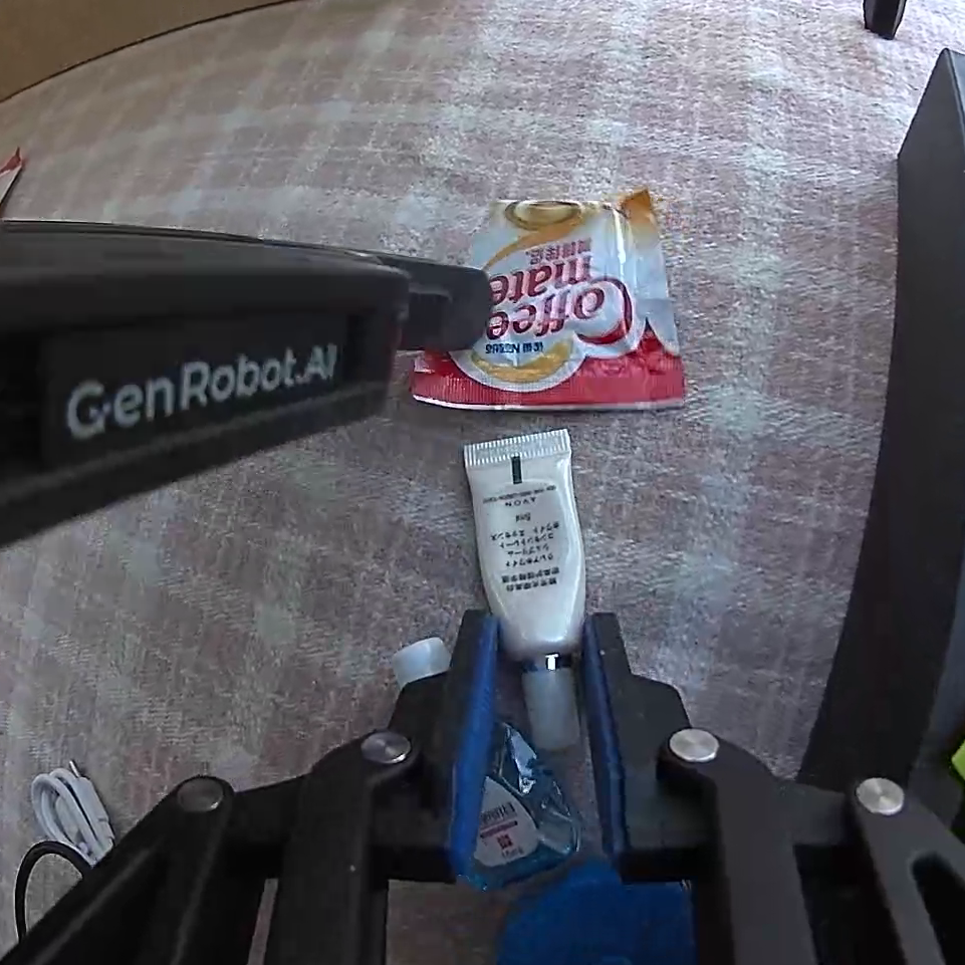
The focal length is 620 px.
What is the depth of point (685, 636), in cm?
12.6
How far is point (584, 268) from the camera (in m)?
0.141
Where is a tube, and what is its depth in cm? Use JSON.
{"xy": [528, 530], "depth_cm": 13.1}
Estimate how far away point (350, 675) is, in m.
0.133
